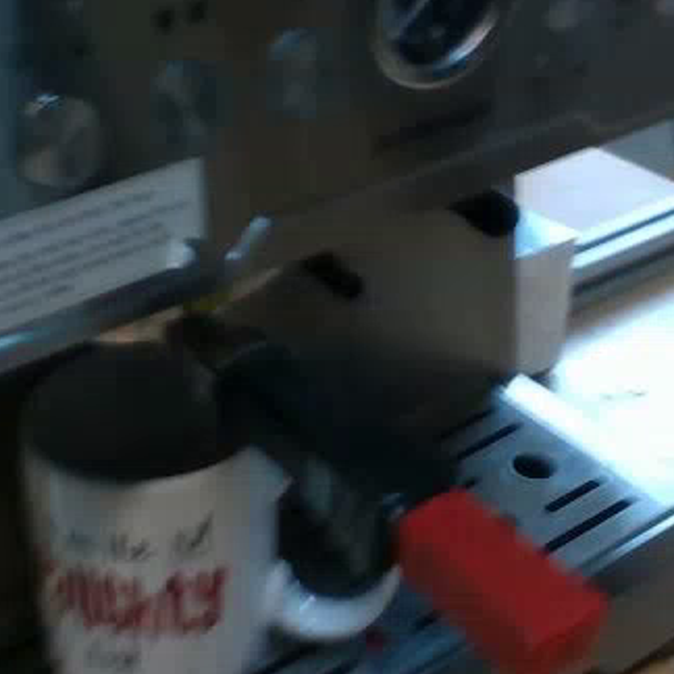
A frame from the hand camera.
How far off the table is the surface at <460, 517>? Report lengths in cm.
It's 19.2 cm up.
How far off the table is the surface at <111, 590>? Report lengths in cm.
Its height is 10.0 cm.
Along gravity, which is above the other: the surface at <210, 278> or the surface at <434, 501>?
It's the surface at <210, 278>.
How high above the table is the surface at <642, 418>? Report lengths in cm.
Its height is 0.0 cm.
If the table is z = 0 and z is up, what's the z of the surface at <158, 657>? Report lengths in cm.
It's 7.1 cm up.
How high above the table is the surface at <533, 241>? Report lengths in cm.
Its height is 7.5 cm.
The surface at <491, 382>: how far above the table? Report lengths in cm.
It's 5.1 cm up.
